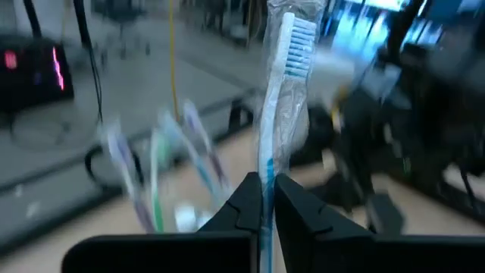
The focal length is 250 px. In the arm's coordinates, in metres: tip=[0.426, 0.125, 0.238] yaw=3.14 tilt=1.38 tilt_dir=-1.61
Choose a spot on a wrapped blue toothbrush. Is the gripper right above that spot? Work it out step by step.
Wrapped blue toothbrush: pixel (282, 83)
Going straight down, the gripper lands at: (267, 181)
Offset right in the image ≈ 0.001 m
Offset up in the image ≈ 0.027 m
Image right, in the arm's axes = (cos(yaw), sin(yaw)) = (cos(3.14), sin(3.14)) = (-1.000, 0.002)
Image up, in the arm's axes = (-sin(yaw), cos(yaw)) = (-0.002, -1.000)
Move = offset right × image right + offset up × image up = 0.001 × (-1.000, 0.002) + 0.027 × (-0.002, -1.000) = (-0.001, -0.027) m
Goal = tip + move = (0.426, 0.125) + (-0.001, -0.027) = (0.425, 0.098) m
Length of the move = √((-0.001)² + (-0.027)²) = 0.027 m
Lined up (within 0.02 m)? 0.027 ≥ 0.02, so no
